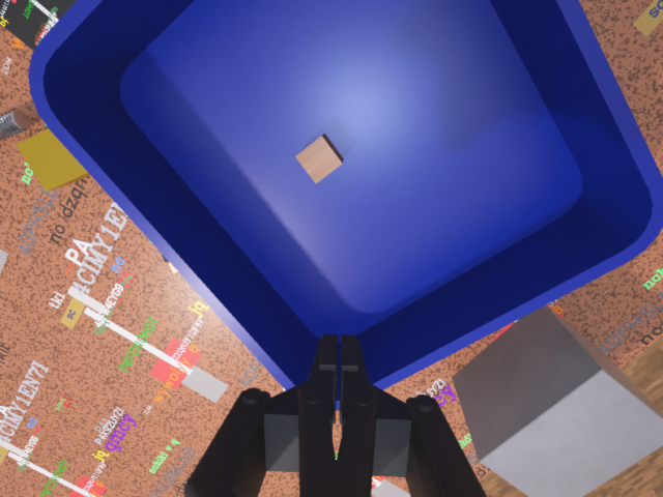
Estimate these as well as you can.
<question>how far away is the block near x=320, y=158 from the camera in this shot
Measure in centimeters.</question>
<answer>21.7 centimeters.</answer>
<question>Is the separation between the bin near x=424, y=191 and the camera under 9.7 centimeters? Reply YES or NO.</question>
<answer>NO.</answer>
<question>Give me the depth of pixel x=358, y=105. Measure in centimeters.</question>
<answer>22.4 centimeters.</answer>
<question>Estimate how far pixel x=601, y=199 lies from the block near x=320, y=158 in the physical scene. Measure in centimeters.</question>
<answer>15.3 centimeters.</answer>
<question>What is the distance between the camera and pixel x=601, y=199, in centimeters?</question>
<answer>21.2 centimeters.</answer>
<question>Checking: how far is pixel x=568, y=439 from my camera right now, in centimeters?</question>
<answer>20.9 centimeters.</answer>
